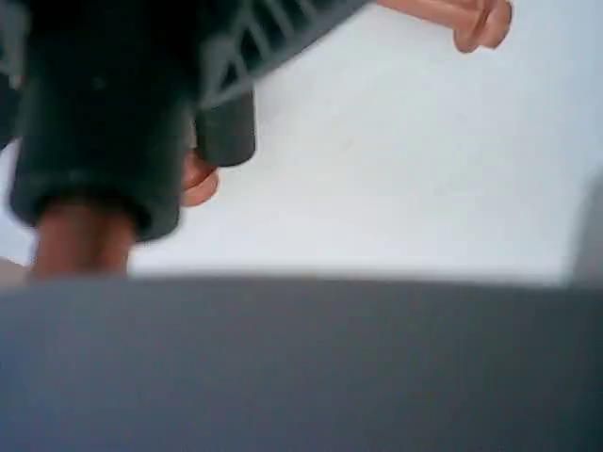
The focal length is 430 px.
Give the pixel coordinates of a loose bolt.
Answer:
(461, 18)

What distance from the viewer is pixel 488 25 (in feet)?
0.346

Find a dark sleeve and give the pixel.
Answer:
[93, 123]
